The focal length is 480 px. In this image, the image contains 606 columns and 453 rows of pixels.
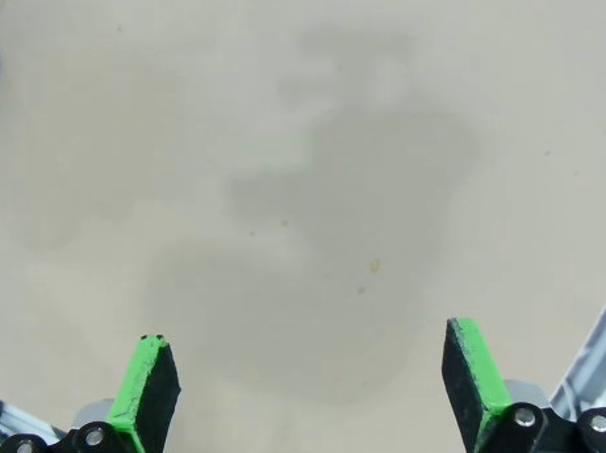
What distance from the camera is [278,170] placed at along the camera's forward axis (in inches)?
13.58

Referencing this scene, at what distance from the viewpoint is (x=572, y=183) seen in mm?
344

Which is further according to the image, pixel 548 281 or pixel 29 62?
pixel 548 281

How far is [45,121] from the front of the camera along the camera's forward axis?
1.101ft

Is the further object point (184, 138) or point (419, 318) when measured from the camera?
point (419, 318)

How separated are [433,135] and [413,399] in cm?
22.6

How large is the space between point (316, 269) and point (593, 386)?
4.361ft

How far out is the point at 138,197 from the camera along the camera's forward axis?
351 mm

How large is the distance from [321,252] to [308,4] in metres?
0.183

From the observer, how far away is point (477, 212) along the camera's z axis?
35.1 cm

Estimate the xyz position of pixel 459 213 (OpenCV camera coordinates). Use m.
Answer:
(0.119, -0.010, 0.351)

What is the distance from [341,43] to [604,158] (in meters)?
0.233

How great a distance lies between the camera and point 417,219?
1.158 ft

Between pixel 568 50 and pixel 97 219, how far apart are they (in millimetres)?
395

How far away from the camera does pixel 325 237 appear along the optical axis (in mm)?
357

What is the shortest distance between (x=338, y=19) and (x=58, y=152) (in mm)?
237

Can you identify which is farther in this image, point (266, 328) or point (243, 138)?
point (266, 328)

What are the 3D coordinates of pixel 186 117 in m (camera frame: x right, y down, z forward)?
(-0.085, -0.080, 0.335)

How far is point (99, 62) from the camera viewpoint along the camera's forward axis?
324mm

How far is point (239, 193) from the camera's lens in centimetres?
34.9

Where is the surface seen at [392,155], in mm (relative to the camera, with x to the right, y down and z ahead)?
(65, -52, 341)
